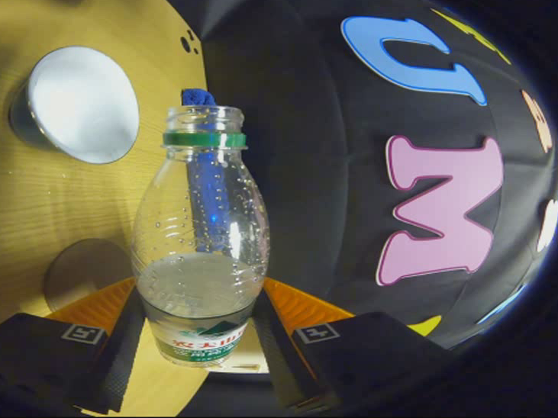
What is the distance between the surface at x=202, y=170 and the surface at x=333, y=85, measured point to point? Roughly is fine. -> 46 cm
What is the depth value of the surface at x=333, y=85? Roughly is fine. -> 42 cm
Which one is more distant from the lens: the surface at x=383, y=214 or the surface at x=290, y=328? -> the surface at x=383, y=214
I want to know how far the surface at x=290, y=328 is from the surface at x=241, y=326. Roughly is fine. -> 4 cm
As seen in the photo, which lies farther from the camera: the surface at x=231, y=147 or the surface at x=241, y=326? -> the surface at x=241, y=326
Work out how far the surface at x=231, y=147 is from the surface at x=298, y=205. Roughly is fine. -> 39 cm
